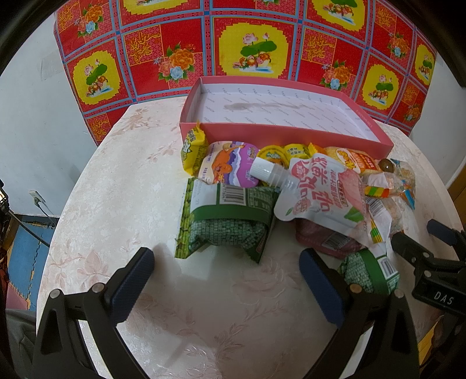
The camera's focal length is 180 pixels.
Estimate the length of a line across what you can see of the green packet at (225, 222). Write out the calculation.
Real span: about 5.8 cm
Opposite edges: (181, 217), (270, 228)
Span in pixels = sqrt((270 - 181)^2 + (228 - 217)^2) = 90 px
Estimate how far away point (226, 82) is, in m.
0.262
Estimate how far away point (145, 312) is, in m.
0.090
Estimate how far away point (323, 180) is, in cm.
11.3
